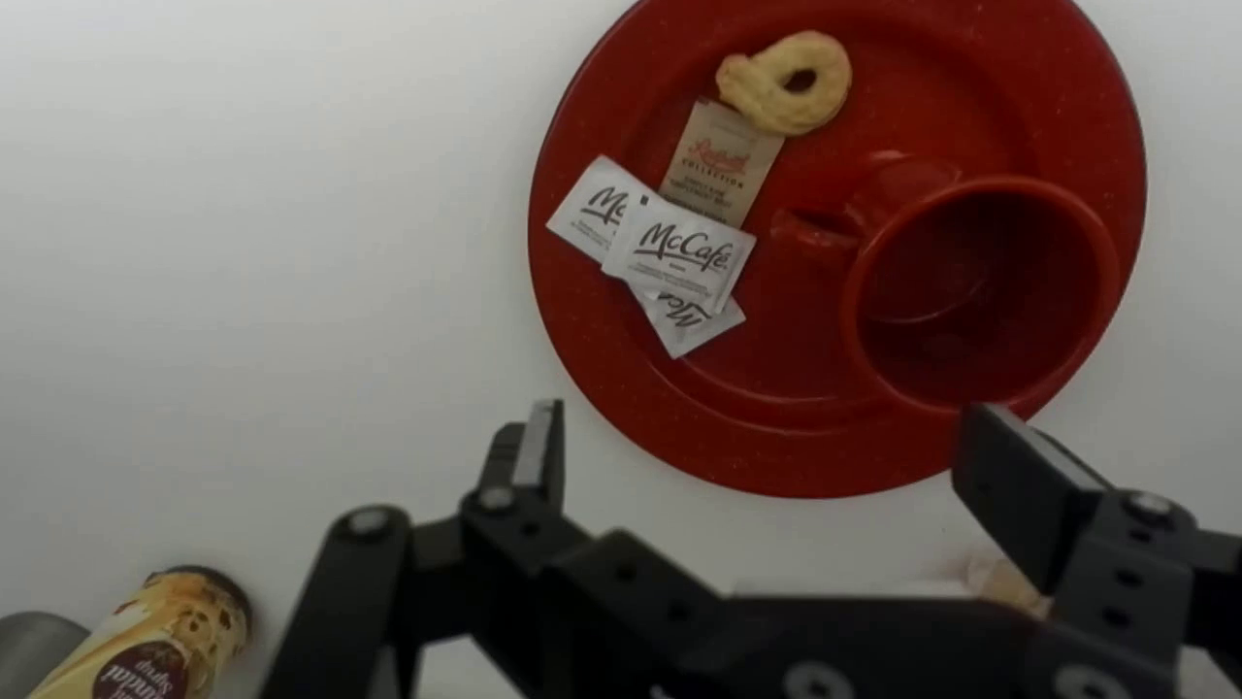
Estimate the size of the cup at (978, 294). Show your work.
Real size ≈ 11.8 cm
Edges: (892, 161), (1046, 400)
Size in the image = √((1046 - 892)² + (400 - 161)²) = 284 px
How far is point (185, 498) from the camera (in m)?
0.451
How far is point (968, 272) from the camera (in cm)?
33.8
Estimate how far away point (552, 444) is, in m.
0.136
